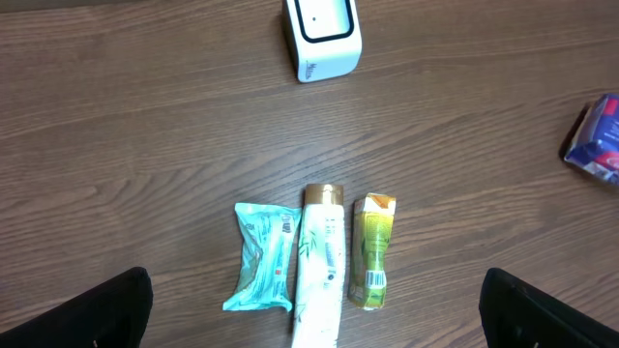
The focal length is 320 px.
> If the green sachet at (372, 252) were stacked directly on top of the teal packet at (261, 256), which way would the green sachet at (372, 252) have to shift sideways in the image: right or left?
1: right
2: left
2
> If I put my fingers on the left side of the teal packet at (261, 256), from the camera's view, are they between the teal packet at (261, 256) and the green sachet at (372, 252)?
1: no
2: yes
1
